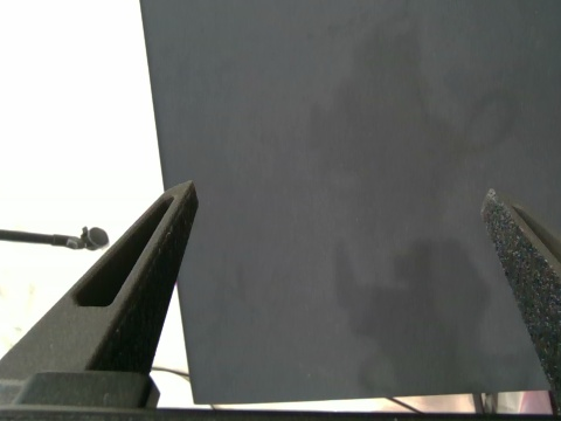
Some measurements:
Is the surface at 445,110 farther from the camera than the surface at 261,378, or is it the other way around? the surface at 261,378
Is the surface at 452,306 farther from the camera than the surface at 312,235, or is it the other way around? the surface at 312,235
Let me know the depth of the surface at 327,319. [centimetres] about 35.5 cm
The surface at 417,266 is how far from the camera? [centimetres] about 32.7 cm
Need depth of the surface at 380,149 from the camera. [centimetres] about 34.1 cm
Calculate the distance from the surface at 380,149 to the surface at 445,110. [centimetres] about 6.5 cm
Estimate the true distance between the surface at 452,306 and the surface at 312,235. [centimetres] about 13.9 cm
